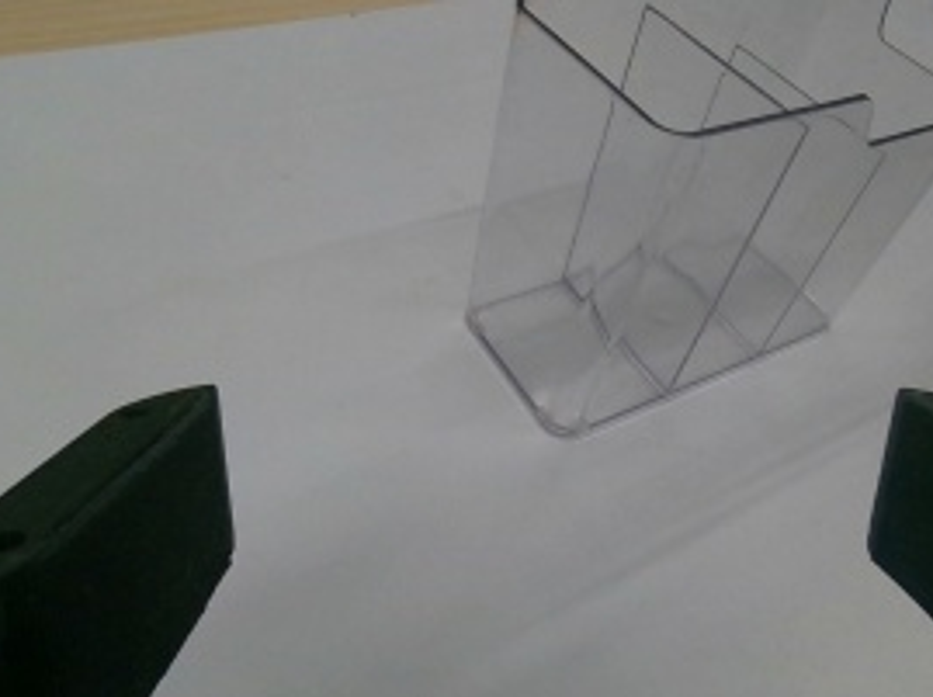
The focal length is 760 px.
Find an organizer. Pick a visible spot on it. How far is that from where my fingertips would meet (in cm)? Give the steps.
Where the fingertips would meet: at (570, 429), depth ≈ 11.2 cm
Organizer: at (709, 182), depth ≈ 16.0 cm
Forward = object depth − fingertip depth = 16.0 − 11.2 = 4.8 cm
Right of the fingertips ≈ 3.4 cm
Down from the fingertips ≈ -5.2 cm
Straight-line distance = √(forward² + right² + down²) = √(4.8² + 3.4² + (-5.2)²) = 7.9 cm
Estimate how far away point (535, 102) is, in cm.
17.6
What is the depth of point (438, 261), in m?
0.262
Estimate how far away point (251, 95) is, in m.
0.305
